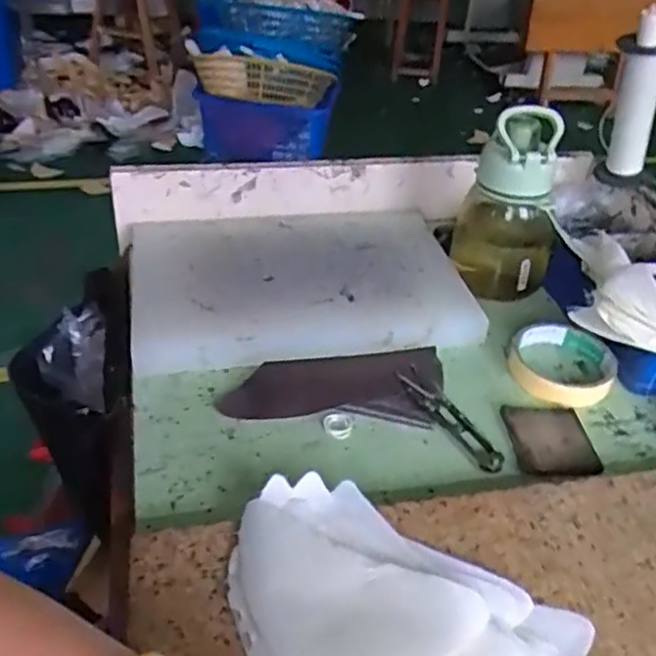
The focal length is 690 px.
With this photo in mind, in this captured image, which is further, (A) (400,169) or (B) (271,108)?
(B) (271,108)

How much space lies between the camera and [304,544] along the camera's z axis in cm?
39.5

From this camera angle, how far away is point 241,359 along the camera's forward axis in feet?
1.822

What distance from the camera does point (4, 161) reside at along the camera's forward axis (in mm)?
2515

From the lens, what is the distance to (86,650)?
258 mm

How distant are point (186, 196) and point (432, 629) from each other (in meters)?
0.499

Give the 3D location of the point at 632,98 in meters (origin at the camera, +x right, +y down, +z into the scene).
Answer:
(0.316, -0.238, 0.705)

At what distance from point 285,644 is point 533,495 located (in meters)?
0.191

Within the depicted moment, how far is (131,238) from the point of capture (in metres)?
0.711

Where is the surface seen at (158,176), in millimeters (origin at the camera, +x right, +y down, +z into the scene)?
(-168, -150, 681)

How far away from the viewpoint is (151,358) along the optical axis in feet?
1.779

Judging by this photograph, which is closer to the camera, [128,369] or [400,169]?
[128,369]

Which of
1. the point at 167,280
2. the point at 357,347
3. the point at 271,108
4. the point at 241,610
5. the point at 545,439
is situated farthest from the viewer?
the point at 271,108

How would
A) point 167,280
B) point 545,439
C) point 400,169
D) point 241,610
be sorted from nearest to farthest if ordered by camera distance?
point 241,610, point 545,439, point 167,280, point 400,169

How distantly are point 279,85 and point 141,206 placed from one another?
2.227m

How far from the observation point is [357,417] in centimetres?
52.1

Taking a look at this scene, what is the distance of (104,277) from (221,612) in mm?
387

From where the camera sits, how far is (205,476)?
474 millimetres

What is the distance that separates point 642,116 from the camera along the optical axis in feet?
2.345

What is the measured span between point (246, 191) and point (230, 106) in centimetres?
217.8

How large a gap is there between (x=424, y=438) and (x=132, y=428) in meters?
0.215

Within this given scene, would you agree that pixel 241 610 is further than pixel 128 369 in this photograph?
No

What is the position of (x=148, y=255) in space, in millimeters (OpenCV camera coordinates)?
(-175, -71, 672)
